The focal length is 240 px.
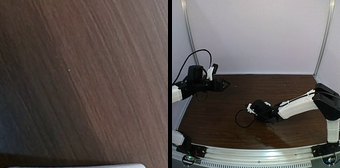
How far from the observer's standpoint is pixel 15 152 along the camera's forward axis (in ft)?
0.369

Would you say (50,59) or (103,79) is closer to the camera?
(50,59)

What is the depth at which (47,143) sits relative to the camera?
127 mm

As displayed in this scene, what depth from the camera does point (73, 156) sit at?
139 millimetres

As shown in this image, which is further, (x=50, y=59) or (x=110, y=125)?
(x=110, y=125)

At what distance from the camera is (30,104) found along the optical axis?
123 mm

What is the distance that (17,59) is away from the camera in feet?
0.401

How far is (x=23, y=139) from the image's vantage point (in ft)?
0.383

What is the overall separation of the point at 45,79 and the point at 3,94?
0.028 m

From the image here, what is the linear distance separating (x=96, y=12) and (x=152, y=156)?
0.132 metres

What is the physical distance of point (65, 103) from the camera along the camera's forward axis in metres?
0.141

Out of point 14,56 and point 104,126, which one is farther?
point 104,126

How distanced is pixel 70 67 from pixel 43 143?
50mm

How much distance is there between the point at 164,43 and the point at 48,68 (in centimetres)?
17.1

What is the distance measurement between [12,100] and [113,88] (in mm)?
84

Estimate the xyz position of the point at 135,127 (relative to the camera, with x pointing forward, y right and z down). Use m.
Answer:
(0.191, 0.042, 0.035)

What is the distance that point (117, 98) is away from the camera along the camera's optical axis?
17.8 cm

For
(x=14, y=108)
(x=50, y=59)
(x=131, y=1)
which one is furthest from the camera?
(x=131, y=1)

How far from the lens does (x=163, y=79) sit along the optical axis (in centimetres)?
24.2

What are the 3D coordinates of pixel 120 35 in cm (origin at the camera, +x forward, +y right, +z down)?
(19.7, 3.1, -4.0)

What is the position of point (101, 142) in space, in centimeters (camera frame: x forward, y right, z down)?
(15.8, 1.2, 3.9)

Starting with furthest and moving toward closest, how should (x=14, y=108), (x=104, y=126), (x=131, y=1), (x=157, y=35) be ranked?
(x=157, y=35) > (x=131, y=1) > (x=104, y=126) > (x=14, y=108)

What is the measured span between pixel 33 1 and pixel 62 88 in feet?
0.179
